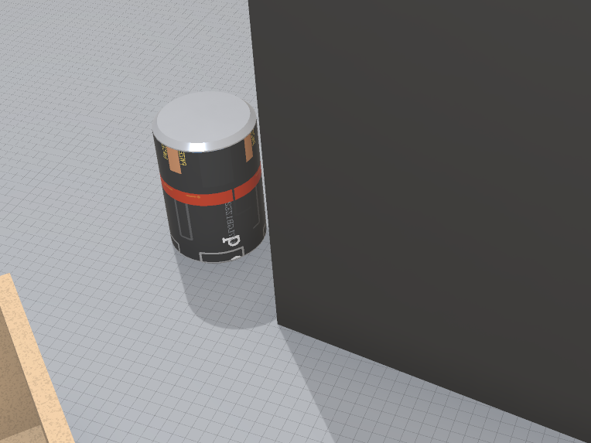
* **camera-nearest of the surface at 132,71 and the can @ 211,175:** can @ 211,175
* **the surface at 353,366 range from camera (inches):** 25.6
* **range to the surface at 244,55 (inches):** 38.4
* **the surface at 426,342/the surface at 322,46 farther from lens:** surface at 426,342
